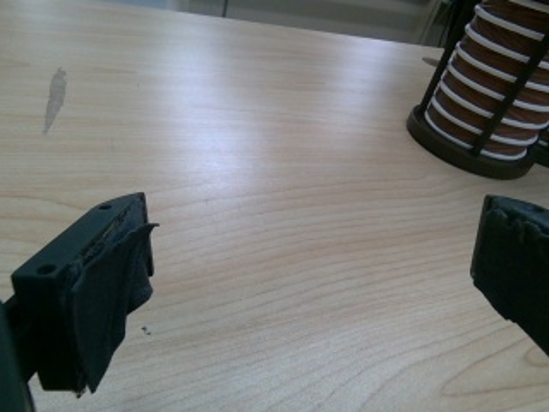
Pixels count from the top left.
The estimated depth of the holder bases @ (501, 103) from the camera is 25.8 centimeters.
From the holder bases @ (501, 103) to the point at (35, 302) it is 29.2 centimeters.
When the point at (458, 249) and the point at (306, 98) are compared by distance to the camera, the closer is the point at (458, 249).
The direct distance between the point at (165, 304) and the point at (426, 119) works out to 26.4 centimeters.
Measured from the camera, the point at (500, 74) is 25.2 centimeters away.
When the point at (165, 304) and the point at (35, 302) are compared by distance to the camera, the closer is the point at (35, 302).
